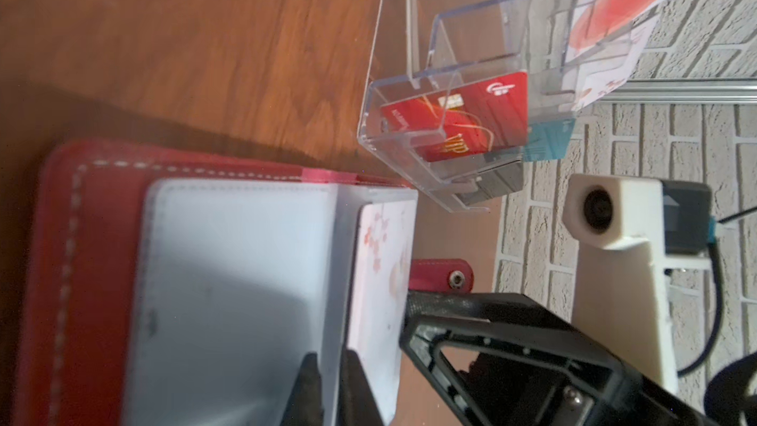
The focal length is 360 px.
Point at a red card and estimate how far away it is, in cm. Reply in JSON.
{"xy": [482, 122], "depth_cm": 16.1}
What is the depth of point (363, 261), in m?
0.11
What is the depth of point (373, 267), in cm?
11.6
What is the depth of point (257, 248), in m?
0.08
